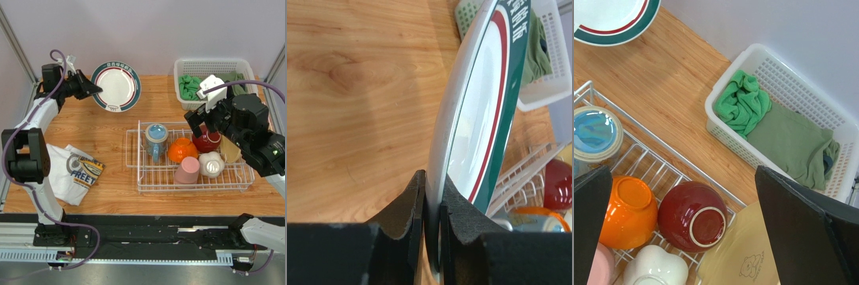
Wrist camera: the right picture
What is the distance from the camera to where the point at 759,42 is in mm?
625

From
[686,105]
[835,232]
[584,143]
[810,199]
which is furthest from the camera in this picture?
[686,105]

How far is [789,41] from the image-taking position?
59.1 cm

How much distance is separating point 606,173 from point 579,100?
313 mm

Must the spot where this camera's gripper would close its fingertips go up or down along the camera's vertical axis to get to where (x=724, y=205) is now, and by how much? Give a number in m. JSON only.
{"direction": "down", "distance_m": 0.084}

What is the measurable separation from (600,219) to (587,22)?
1.240 ft

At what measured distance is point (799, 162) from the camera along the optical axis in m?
0.614

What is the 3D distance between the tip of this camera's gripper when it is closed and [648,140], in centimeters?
39.8

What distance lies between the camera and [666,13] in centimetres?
67.5

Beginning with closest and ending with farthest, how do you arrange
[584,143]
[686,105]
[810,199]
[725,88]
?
[810,199] < [584,143] < [725,88] < [686,105]

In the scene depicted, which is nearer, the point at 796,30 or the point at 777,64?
the point at 796,30

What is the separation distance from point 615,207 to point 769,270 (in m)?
0.213

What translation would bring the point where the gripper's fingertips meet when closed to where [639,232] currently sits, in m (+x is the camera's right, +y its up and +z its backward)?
(-0.089, -0.109, -0.199)

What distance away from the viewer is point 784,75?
2.101 ft

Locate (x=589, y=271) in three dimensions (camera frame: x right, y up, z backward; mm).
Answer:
(-58, -59, -109)

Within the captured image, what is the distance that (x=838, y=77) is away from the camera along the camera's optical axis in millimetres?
602

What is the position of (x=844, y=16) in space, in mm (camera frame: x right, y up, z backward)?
(239, 238, -508)

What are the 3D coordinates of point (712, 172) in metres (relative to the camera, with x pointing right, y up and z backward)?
(-0.010, -0.066, -0.563)

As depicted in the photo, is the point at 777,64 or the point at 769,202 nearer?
the point at 769,202

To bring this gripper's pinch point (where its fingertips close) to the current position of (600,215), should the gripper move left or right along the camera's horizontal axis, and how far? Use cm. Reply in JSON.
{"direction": "left", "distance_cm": 4.0}

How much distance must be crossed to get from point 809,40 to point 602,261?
569mm

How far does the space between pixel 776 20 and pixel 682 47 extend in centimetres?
23.3

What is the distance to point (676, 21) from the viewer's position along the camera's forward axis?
26.76 inches

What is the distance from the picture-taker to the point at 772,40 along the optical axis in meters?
0.609

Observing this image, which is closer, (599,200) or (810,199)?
(810,199)

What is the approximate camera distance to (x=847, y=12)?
1.647ft

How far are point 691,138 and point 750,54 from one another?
0.237 meters
